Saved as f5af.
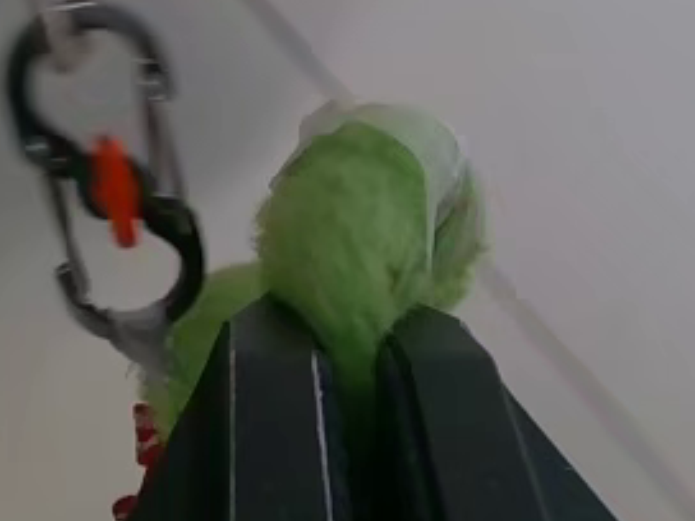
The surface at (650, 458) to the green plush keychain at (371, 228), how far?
Around 7.8 inches, point to point.
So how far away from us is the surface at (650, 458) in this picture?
It's 10.4 inches away.
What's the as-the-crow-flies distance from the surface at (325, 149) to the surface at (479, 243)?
They're about 0.9 inches apart.
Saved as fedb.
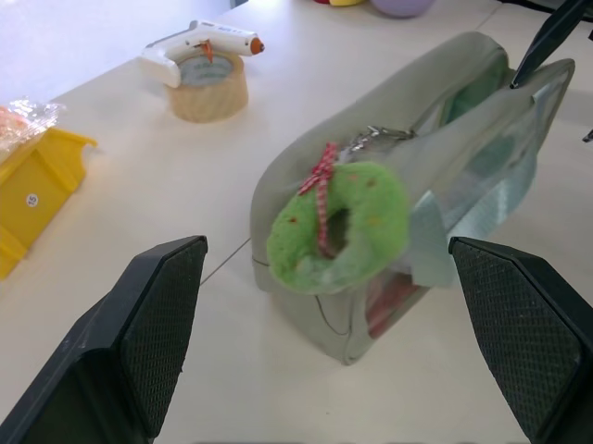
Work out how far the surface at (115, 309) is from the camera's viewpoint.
2.5 inches.
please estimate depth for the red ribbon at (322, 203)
That's 6.4 inches.
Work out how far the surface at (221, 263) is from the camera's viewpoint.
Roughly 12.5 inches.
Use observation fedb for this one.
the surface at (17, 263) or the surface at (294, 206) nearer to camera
Should be the surface at (294, 206).
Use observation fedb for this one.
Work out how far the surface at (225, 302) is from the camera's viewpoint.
I'd say 11.7 inches.
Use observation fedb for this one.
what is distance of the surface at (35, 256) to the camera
13.3 inches or so.
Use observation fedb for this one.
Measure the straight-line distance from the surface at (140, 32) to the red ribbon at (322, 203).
Around 30.8 inches, point to point.
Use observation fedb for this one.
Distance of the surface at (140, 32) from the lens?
It's about 29.6 inches away.
